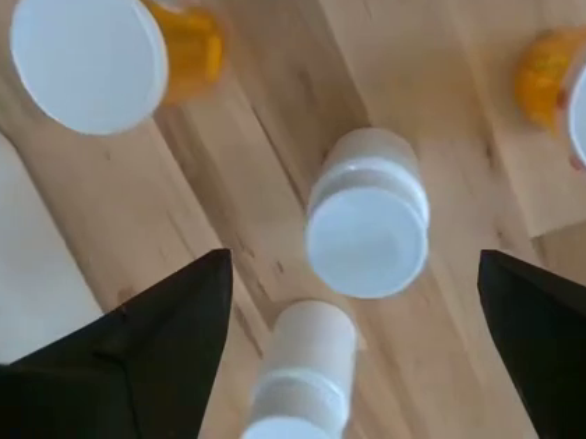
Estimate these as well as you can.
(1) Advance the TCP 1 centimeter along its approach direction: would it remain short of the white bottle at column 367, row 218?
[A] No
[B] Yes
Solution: [B] Yes
